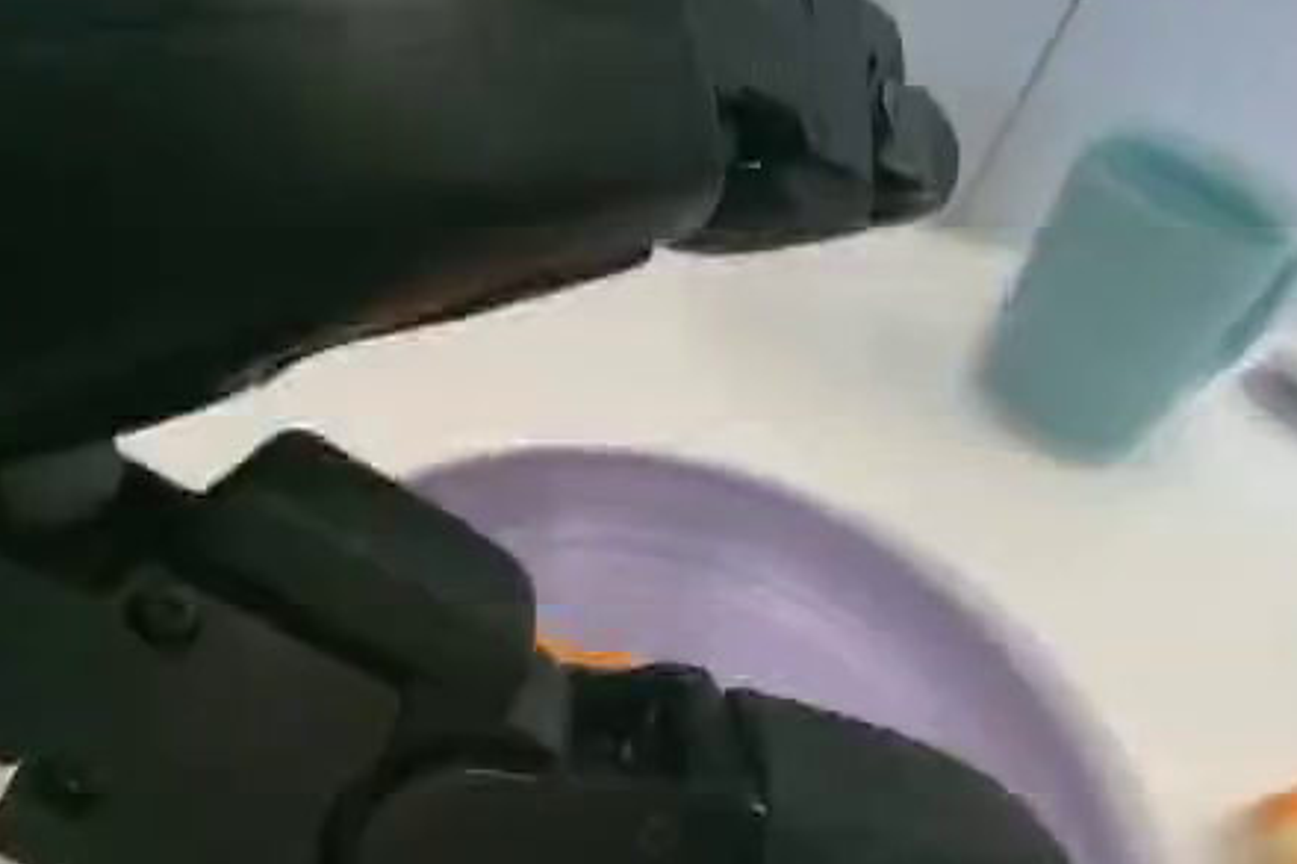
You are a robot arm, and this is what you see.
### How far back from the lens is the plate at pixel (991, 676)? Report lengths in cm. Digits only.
28.0

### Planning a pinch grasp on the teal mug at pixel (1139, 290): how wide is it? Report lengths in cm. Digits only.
10.6

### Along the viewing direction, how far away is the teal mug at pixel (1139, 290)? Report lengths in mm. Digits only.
359

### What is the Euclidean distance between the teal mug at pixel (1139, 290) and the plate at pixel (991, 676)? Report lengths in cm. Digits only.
14.8

